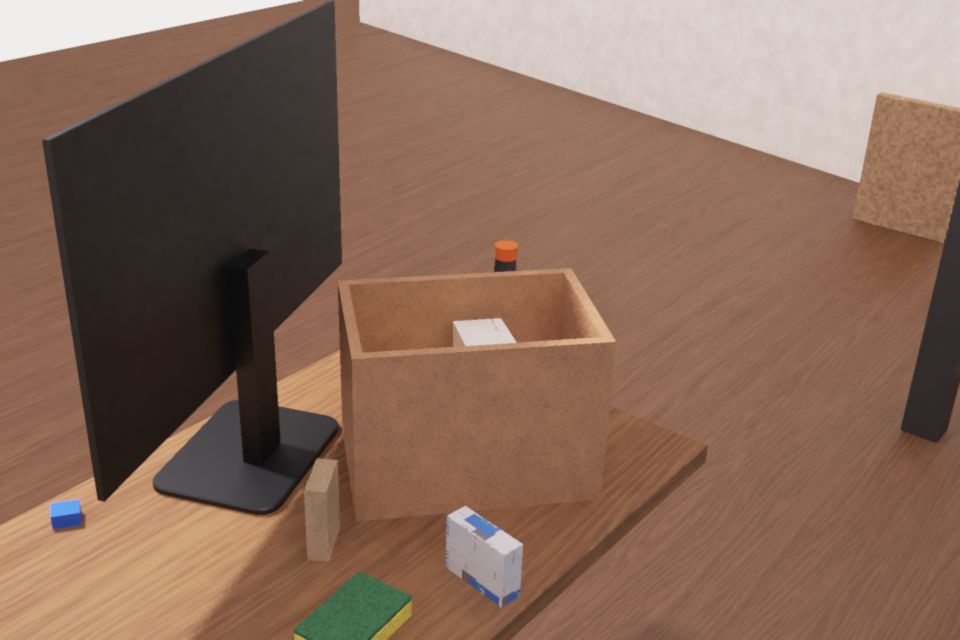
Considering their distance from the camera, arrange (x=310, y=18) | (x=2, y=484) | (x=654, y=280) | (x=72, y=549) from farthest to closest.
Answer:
(x=654, y=280) > (x=2, y=484) > (x=310, y=18) > (x=72, y=549)

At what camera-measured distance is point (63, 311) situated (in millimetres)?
3337

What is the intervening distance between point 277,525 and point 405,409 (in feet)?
0.70

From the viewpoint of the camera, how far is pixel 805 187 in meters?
4.45

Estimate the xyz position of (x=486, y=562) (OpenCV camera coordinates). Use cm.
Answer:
(0.7, 25.8, 121.1)

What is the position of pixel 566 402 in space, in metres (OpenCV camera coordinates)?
(0.100, 0.096, 1.320)

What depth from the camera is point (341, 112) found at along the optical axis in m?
5.13

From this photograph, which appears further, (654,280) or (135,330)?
(654,280)

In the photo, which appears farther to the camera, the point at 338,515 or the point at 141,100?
the point at 338,515

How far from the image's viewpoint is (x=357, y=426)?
128.2 cm

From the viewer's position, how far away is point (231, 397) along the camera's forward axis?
294.0 cm

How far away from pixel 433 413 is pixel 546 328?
0.26 m

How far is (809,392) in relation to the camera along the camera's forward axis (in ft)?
10.00

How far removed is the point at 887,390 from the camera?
10.074 feet

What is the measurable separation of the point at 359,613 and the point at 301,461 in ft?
1.02

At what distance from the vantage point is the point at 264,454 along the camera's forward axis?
1422 millimetres

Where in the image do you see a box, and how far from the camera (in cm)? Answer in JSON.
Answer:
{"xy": [322, 509], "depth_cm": 124.3}

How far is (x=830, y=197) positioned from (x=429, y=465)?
11.154 ft
